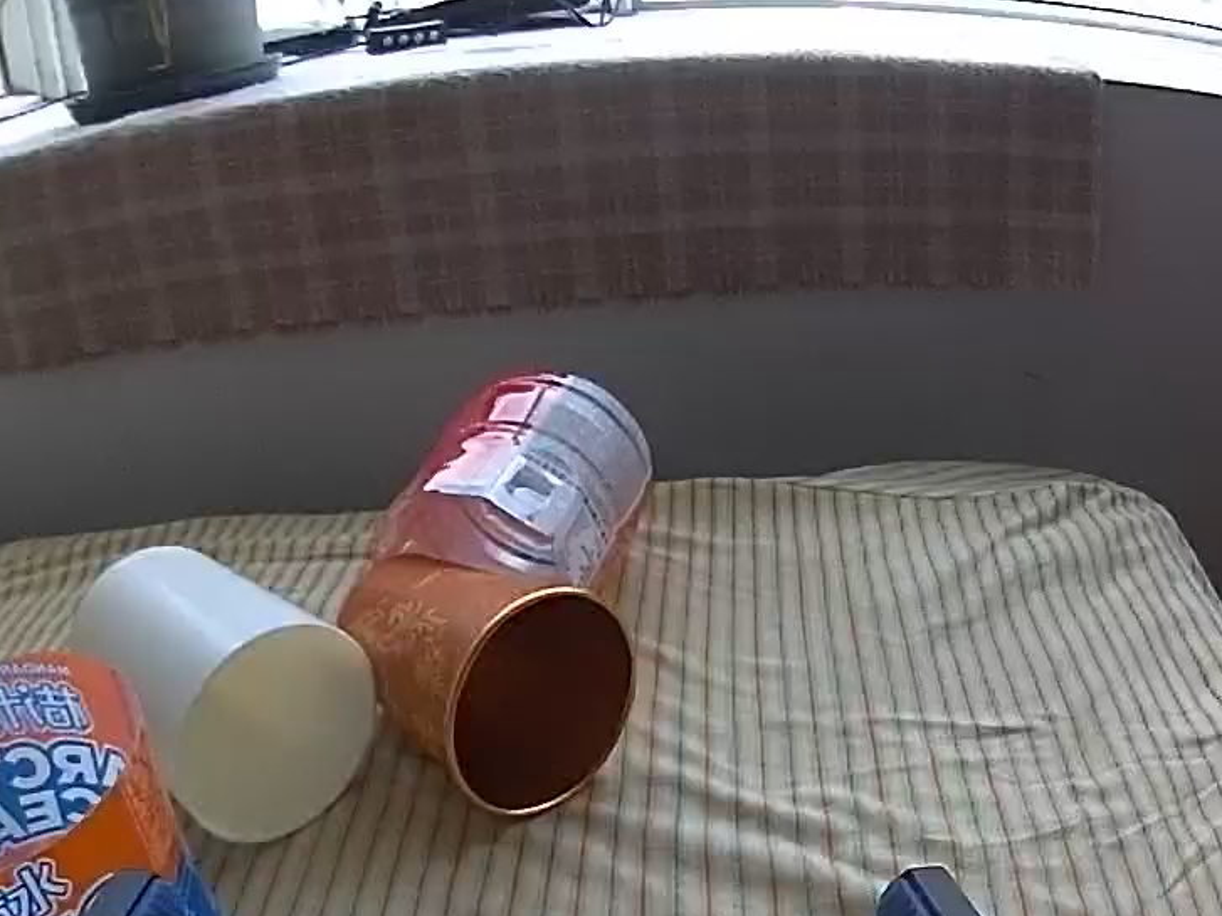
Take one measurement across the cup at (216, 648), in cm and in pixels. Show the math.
Physical size ≈ 10.6 cm
Edges: (148, 548), (325, 809)
Size in the image = sqrt((325 - 148)^2 + (809 - 548)^2) = 315 px
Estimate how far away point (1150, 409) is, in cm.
54.9
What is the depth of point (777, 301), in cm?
53.1
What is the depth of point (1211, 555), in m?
0.605
